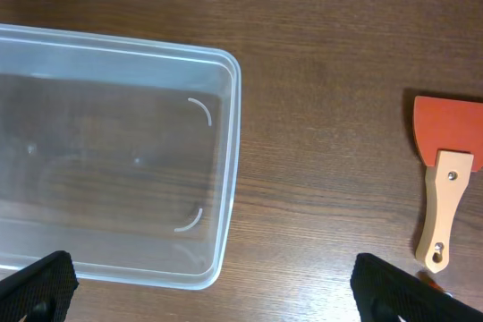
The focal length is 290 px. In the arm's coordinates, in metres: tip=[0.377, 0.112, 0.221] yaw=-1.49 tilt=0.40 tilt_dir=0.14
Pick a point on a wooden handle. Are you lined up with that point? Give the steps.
Wooden handle: at (448, 174)
Going straight down, the gripper lands at: (216, 185)
Offset right in the image ≈ 0.242 m
Offset up in the image ≈ 0.015 m
Image right, in the arm's axes = (cos(yaw), sin(yaw)) = (cos(-1.49), sin(-1.49)) = (0.081, -0.997)
Image up, in the arm's axes = (-sin(yaw), cos(yaw)) = (0.997, 0.081)
Move = offset right × image right + offset up × image up = 0.242 × (0.081, -0.997) + 0.015 × (0.997, 0.081) = (0.035, -0.240) m
Goal = tip + move = (0.377, 0.112) + (0.035, -0.240) = (0.412, -0.128) m
Length of the move = √(0.035² + (-0.240)²) = 0.243 m
Lined up (within 0.02 m)? 0.243 ≥ 0.02, so no
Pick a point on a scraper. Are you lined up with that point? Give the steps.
Scraper: at (456, 124)
Going straight down, the gripper lands at: (216, 185)
Offset right in the image ≈ 0.249 m
Offset up in the image ≈ 0.067 m
Image right, in the arm's axes = (cos(yaw), sin(yaw)) = (cos(-1.49), sin(-1.49)) = (0.081, -0.997)
Image up, in the arm's axes = (-sin(yaw), cos(yaw)) = (0.997, 0.081)
Move = offset right × image right + offset up × image up = 0.249 × (0.081, -0.997) + 0.067 × (0.997, 0.081) = (0.087, -0.243) m
Goal = tip + move = (0.377, 0.112) + (0.087, -0.243) = (0.464, -0.131) m
Length of the move = √(0.087² + (-0.243)²) = 0.258 m
Lined up (within 0.02 m)? 0.258 ≥ 0.02, so no
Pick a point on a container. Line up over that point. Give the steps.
Container: at (84, 121)
Going straight down, the gripper lands at: (216, 185)
Offset right in the image ≈ -0.150 m
Offset up in the image ≈ 0.072 m
Image right, in the arm's axes = (cos(yaw), sin(yaw)) = (cos(-1.49), sin(-1.49)) = (0.081, -0.997)
Image up, in the arm's axes = (-sin(yaw), cos(yaw)) = (0.997, 0.081)
Move = offset right × image right + offset up × image up = -0.150 × (0.081, -0.997) + 0.072 × (0.997, 0.081) = (0.060, 0.155) m
Goal = tip + move = (0.377, 0.112) + (0.060, 0.155) = (0.437, 0.267) m
Length of the move = √(0.060² + 0.155²) = 0.166 m
Lined up before the move (within 0.02 m)? 0.166 ≥ 0.02, so no
